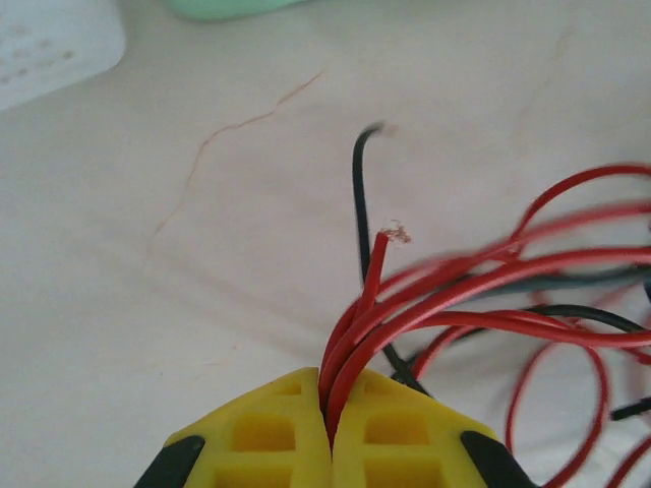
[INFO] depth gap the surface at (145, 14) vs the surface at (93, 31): 4 centimeters
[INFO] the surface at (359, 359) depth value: 7 centimeters
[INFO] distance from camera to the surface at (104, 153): 21 centimeters
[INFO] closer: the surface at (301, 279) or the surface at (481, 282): the surface at (481, 282)
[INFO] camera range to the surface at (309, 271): 19 centimeters
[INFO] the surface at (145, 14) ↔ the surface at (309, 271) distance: 17 centimeters
